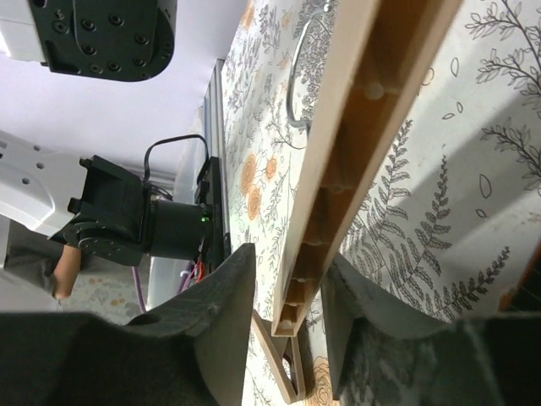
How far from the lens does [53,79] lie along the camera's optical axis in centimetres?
58.2

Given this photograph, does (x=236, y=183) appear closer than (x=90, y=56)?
No

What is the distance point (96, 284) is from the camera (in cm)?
208.4

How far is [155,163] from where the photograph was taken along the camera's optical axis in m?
0.752

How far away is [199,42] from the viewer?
0.559m

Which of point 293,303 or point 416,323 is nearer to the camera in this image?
point 416,323

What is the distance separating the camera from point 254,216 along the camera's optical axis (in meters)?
0.314

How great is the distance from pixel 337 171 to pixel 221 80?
0.488 metres

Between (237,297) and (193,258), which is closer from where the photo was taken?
(237,297)

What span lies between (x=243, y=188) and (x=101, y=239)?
138mm

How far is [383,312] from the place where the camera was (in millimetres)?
76

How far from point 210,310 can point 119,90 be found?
24.19 inches

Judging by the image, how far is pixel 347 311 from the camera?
0.080 metres

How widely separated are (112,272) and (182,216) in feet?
6.399

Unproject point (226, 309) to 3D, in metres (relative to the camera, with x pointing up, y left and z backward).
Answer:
(-0.024, 0.010, -0.082)

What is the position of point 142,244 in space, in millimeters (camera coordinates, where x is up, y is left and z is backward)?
(-41, 127, -371)

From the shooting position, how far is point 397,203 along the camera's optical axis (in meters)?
0.157

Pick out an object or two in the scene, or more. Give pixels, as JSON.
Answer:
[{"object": "hanger bar", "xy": [349, 169]}]
